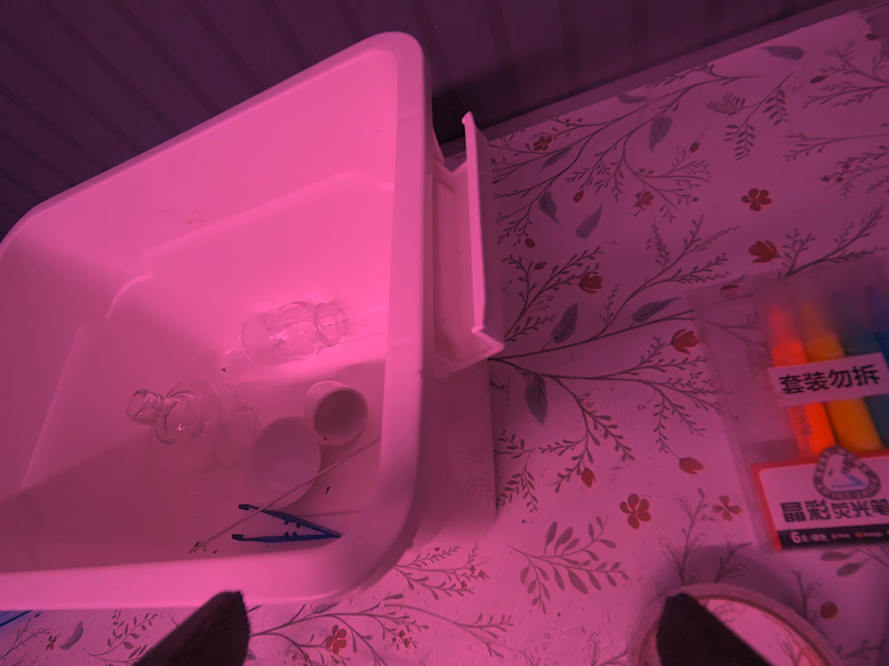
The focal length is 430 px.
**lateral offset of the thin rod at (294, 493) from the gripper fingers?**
11.8cm to the left

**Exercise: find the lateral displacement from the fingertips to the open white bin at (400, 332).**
1.5cm to the left

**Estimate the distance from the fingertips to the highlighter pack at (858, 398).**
24.0cm

